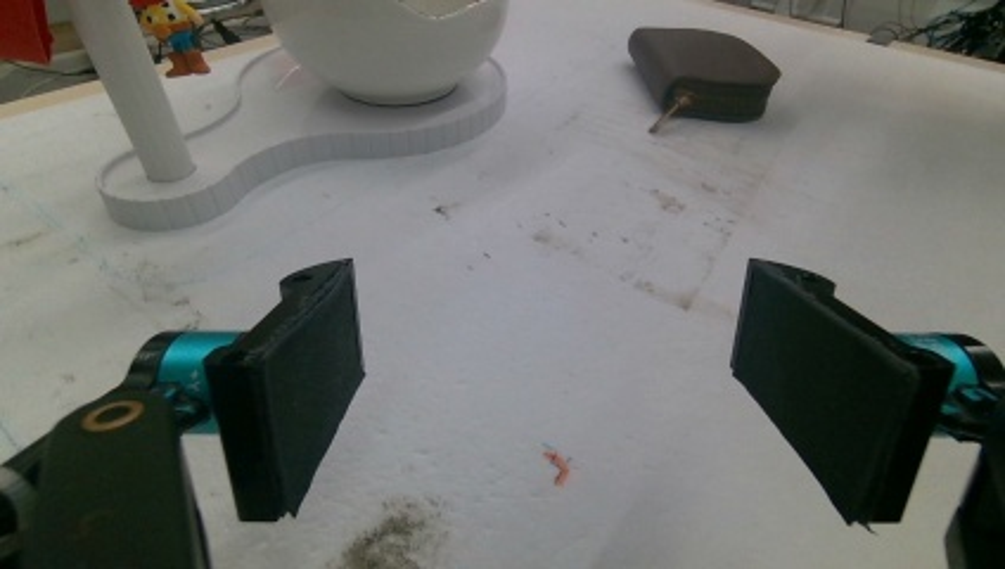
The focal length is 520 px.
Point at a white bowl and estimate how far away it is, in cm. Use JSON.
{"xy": [392, 50], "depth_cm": 25.7}
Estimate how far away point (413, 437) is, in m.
0.159
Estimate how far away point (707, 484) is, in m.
0.153
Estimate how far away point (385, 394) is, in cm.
17.0
